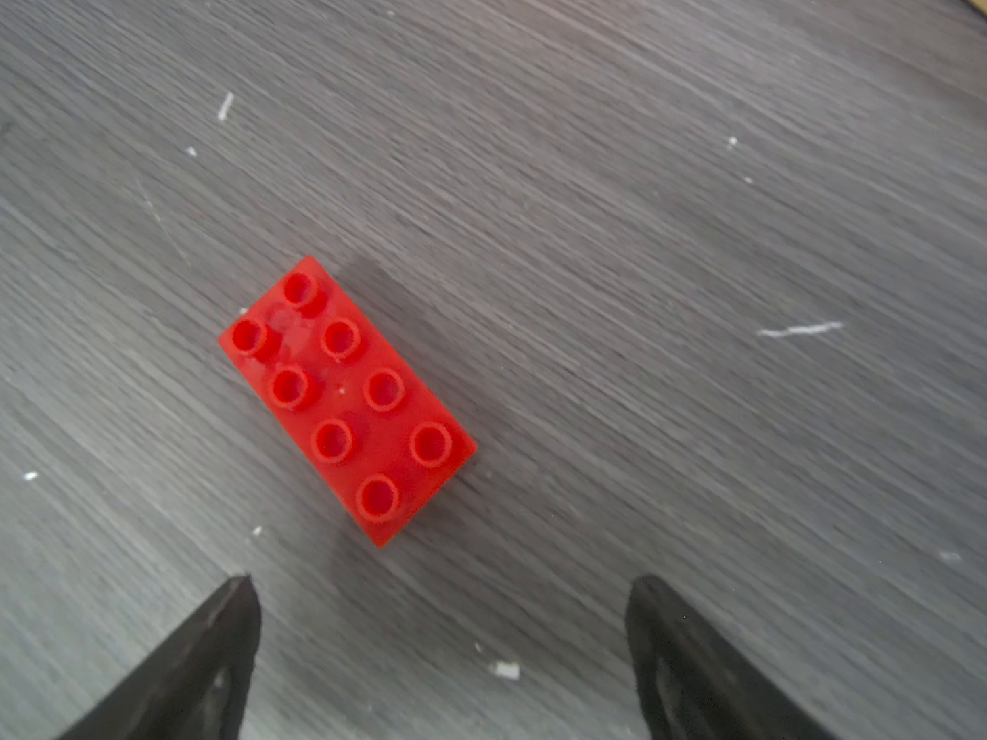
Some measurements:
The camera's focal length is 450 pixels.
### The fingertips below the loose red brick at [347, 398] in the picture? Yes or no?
Yes.

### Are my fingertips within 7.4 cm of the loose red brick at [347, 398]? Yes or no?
Yes.

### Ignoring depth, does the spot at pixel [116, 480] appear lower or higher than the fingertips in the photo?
Higher.

